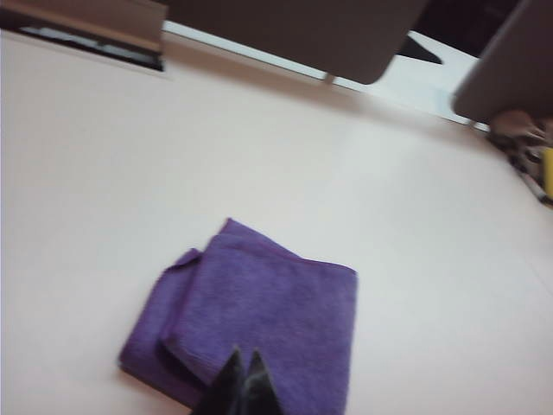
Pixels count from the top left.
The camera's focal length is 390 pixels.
| depth at the cloth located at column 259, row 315 | 30.8cm. |
